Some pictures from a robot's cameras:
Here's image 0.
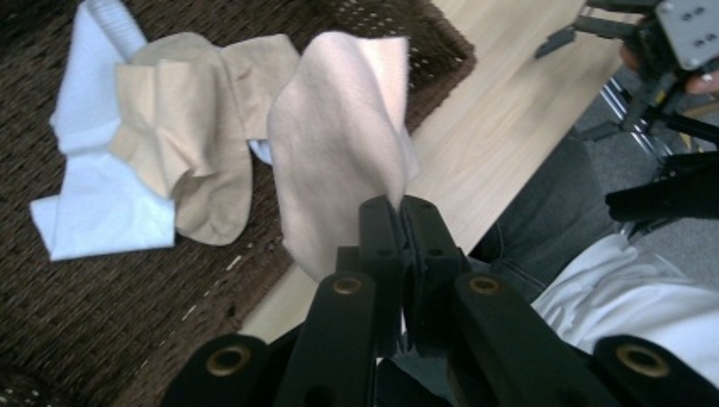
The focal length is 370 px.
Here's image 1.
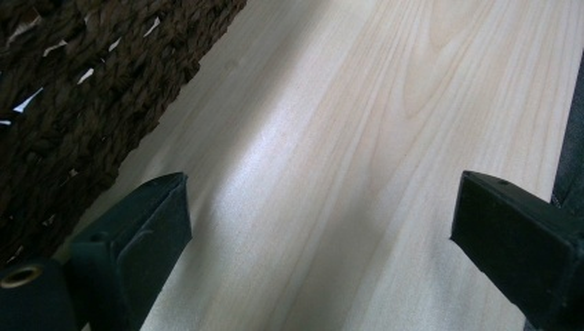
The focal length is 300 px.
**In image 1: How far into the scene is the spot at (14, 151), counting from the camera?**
Approximately 6.9 cm.

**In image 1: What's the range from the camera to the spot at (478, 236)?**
Approximately 8.3 cm.

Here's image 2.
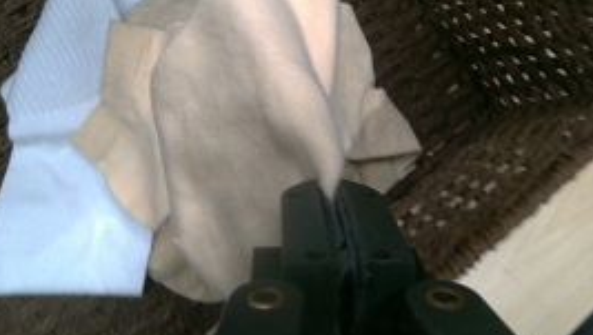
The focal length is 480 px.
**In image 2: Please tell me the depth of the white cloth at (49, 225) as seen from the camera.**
Approximately 23.9 cm.

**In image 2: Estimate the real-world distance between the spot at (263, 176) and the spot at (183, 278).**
Approximately 14.0 cm.

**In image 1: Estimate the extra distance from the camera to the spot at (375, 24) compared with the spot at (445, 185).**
Approximately 2.3 cm.

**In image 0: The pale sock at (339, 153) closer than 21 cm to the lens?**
Yes.

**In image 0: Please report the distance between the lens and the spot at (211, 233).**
Approximately 30.1 cm.

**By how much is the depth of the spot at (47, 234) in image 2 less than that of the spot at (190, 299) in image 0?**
6.5 cm.

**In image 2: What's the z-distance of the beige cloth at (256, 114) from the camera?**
Approximately 13.0 cm.

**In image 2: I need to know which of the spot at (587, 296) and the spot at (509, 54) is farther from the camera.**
The spot at (587, 296).

